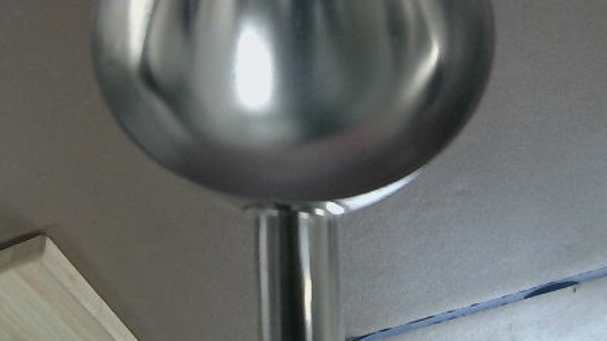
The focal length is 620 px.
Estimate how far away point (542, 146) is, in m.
0.377
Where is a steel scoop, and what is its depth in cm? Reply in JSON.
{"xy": [292, 16], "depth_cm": 12.9}
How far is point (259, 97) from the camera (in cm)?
12.7
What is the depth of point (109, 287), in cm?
40.1
